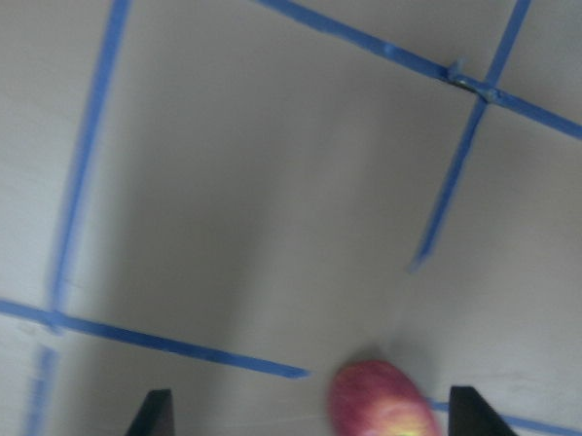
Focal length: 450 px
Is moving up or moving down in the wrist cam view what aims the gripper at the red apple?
down
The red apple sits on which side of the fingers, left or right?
right
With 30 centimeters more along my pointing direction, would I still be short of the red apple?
no
